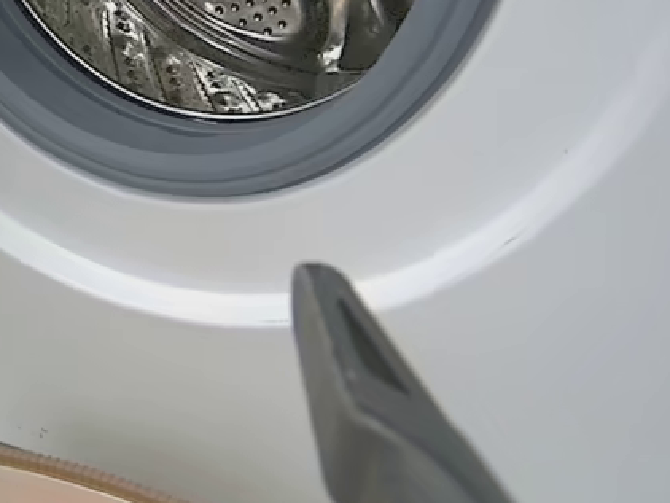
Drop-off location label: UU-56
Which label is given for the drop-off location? The drop-off location label is UU-56.
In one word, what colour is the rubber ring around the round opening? Grey
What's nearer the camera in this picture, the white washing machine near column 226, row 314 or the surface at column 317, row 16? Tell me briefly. The white washing machine near column 226, row 314, it seems.
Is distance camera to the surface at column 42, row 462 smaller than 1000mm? yes
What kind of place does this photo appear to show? It shows a laundry setting, close to the front of a household appliance.
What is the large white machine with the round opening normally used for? It is normally used for washing clothes.
